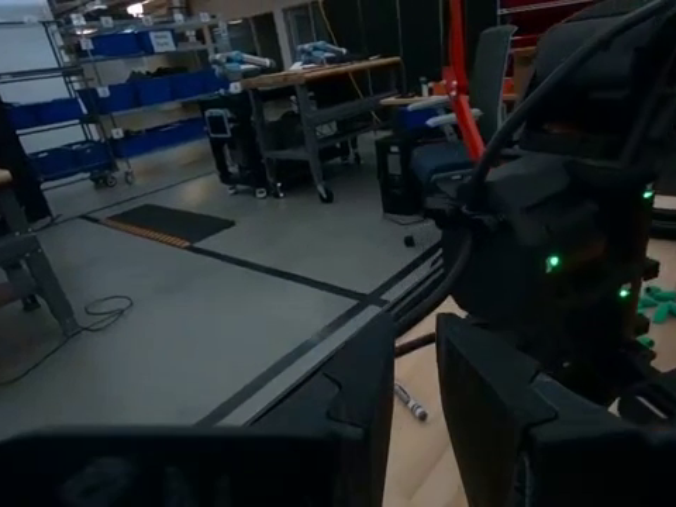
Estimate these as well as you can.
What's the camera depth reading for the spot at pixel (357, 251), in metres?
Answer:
Estimated at 2.94 m.
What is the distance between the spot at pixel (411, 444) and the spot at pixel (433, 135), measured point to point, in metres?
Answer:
Just about 2.75 m.
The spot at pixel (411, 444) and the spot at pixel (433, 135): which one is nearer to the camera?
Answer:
It's the spot at pixel (411, 444).
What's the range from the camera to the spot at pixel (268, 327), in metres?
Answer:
That's 2.27 m.
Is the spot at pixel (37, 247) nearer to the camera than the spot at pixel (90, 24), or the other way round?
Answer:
It's the spot at pixel (37, 247).
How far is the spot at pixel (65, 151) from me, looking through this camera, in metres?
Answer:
It's 5.37 m away.
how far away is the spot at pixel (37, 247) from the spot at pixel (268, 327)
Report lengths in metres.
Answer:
approx 1.25 m
